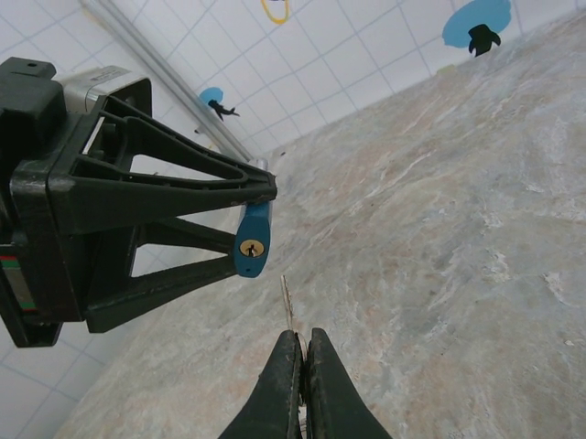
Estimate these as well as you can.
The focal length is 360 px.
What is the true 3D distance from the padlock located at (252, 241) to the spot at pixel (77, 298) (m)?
0.069 m
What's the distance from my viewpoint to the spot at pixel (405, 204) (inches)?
14.5 in
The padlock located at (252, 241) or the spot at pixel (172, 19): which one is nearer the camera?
the padlock located at (252, 241)
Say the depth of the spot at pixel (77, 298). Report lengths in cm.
13.3 cm
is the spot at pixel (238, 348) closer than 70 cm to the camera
yes
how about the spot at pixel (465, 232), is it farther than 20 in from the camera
no
